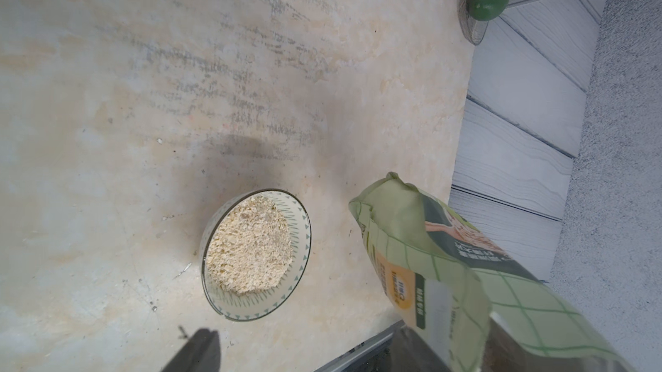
camera range to the bowl at 301,257 (cm): 29.5
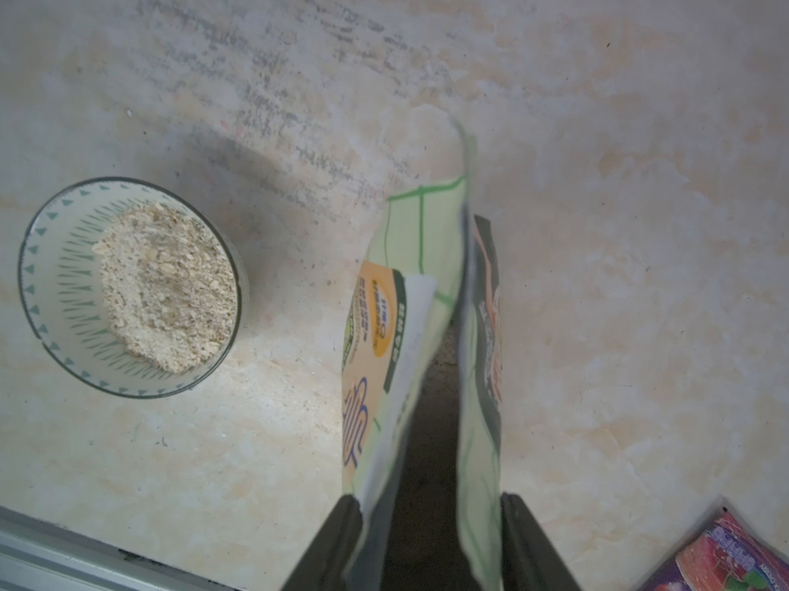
camera range to the breakfast bowl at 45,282 (cm): 18.6
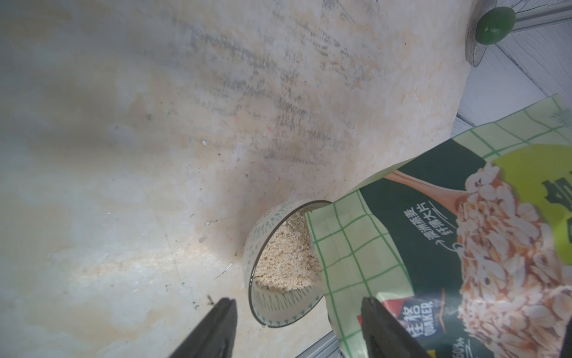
camera range to the bowl at 278,307 (cm): 19.6
